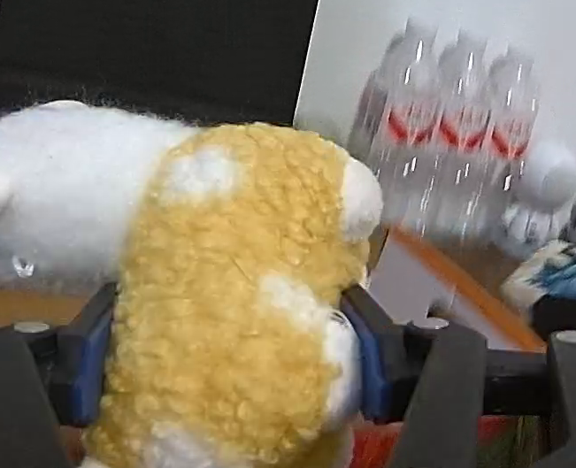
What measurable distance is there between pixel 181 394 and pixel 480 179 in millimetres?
638

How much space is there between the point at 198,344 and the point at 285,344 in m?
0.015

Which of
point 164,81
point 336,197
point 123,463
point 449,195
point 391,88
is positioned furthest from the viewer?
point 449,195

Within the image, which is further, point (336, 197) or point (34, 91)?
point (34, 91)

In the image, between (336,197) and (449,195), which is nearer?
(336,197)

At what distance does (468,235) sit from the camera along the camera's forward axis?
74.6 centimetres

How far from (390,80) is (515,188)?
206 mm

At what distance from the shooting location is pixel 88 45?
0.480 metres

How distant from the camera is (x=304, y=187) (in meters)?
0.133

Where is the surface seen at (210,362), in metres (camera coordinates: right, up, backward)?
(-0.013, -0.022, -0.112)

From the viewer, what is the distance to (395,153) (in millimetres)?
651

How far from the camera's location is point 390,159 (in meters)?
0.655

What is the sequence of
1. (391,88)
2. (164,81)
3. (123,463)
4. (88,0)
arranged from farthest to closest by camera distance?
(391,88) → (164,81) → (88,0) → (123,463)

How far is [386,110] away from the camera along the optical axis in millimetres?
633

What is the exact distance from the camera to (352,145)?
2.222ft

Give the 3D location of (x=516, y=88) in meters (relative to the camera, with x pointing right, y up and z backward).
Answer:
(0.248, 0.150, -0.672)

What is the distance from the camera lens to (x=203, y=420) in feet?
0.357

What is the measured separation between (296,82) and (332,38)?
14.2cm

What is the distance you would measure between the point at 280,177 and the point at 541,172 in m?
0.632

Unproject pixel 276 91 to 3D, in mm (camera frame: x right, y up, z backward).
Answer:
(-9, 114, -526)

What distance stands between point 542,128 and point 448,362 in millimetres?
726

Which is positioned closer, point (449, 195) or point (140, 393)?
point (140, 393)

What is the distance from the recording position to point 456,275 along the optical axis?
17.81 inches
